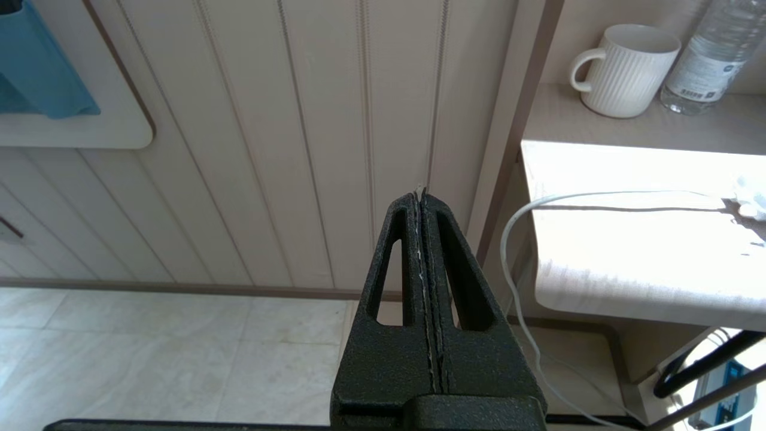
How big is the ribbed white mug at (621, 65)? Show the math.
Physical size ≈ 10.2 cm
Edges: (591, 49), (659, 87)
Apparent size = √((659 - 591)² + (87 - 49)²) = 78 px
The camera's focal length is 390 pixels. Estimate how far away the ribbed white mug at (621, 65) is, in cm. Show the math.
Distance = focal length · physical size / apparent size = 390 · 10.2 / 78 = 51.0 cm
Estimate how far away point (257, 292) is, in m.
1.192
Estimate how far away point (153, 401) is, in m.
1.021
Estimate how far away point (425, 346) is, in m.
0.077
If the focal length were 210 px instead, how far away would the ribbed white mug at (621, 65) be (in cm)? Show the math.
Distance = focal length · physical size / apparent size = 210 · 10.2 / 78 = 27.5 cm
